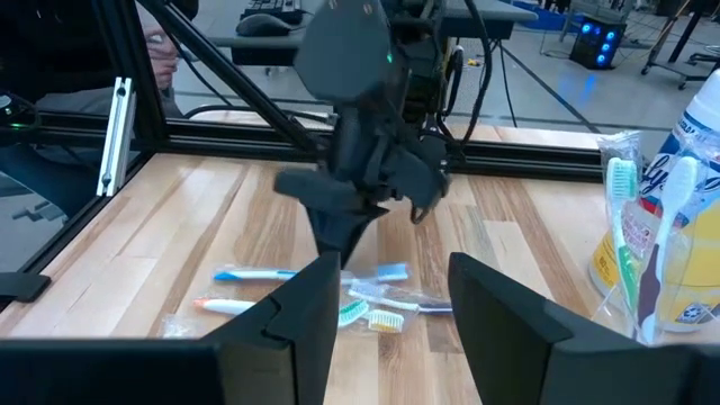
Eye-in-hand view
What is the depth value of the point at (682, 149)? 28.3 cm
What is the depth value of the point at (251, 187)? 47.4 cm
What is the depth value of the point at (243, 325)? 6.4 cm
